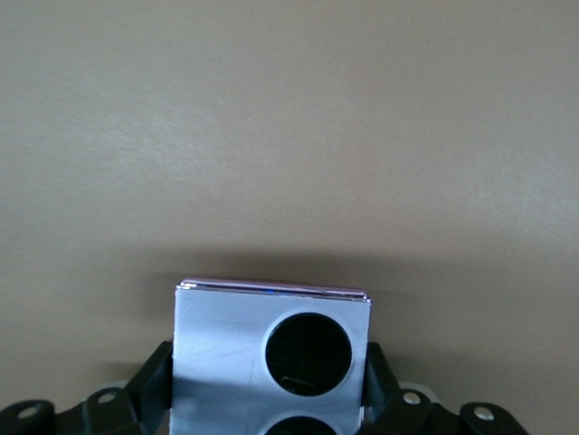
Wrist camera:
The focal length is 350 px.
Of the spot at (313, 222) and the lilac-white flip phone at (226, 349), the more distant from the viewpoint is the spot at (313, 222).
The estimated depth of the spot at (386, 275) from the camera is 168 millimetres.
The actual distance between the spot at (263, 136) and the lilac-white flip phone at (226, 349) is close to 91 millimetres.
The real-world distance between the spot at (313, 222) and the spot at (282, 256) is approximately 21 millimetres.
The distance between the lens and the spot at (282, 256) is 161 millimetres.
